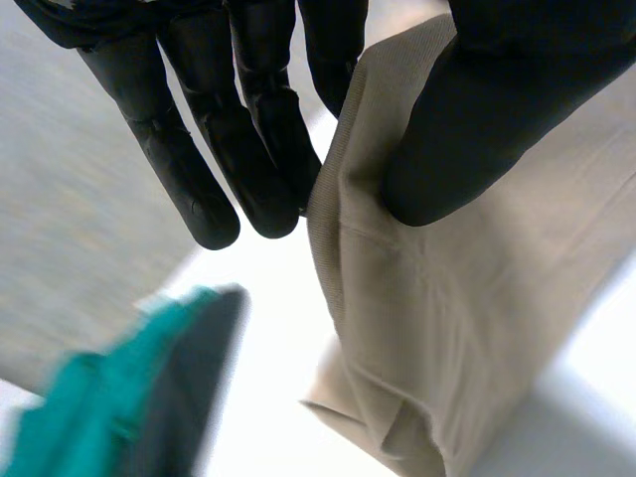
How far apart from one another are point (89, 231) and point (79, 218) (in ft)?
0.09

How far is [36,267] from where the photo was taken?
0.63 m

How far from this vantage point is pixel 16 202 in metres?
0.60

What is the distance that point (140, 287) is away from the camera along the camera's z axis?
70.5 cm

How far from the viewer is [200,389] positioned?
0.34 metres

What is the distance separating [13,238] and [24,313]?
127 millimetres

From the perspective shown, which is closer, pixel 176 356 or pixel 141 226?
pixel 176 356

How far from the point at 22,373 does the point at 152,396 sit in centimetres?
50.6

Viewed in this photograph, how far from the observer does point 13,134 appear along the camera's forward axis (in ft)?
1.90

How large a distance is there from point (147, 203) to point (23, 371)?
0.35 meters

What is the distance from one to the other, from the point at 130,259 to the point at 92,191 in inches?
5.16

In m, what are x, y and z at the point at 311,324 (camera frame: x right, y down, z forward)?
(-0.006, 0.072, 0.340)

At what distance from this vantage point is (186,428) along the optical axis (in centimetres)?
31.0

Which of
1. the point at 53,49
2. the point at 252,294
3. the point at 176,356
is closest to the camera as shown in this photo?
the point at 176,356

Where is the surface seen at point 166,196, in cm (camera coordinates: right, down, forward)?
(-27.0, -8.1, 69.0)

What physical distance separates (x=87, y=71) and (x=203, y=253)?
13.45 inches

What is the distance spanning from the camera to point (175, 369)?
1.098 feet

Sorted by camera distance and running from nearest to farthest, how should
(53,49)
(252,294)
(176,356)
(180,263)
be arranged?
(176,356) → (252,294) → (53,49) → (180,263)

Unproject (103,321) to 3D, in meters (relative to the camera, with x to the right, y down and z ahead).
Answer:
(-0.383, 0.142, 0.690)

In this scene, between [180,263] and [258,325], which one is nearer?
[258,325]

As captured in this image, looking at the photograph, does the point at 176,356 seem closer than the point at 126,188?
Yes

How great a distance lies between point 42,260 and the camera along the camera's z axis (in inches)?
24.80

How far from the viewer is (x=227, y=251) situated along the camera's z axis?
614 millimetres
